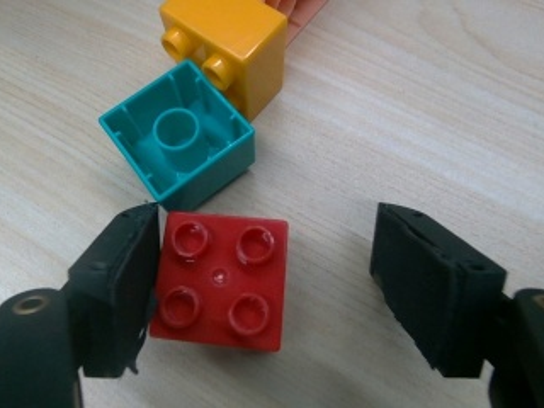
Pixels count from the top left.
Q: To crop the red block at pixel x=221, y=267 out of the photo while keeping the blue block at pixel x=179, y=131, which edge should you trim from: top or bottom?
A: bottom
Q: If the photo is cropped starting at the lower edge, would the red block at pixel x=221, y=267 be removed before the blue block at pixel x=179, y=131?
A: yes
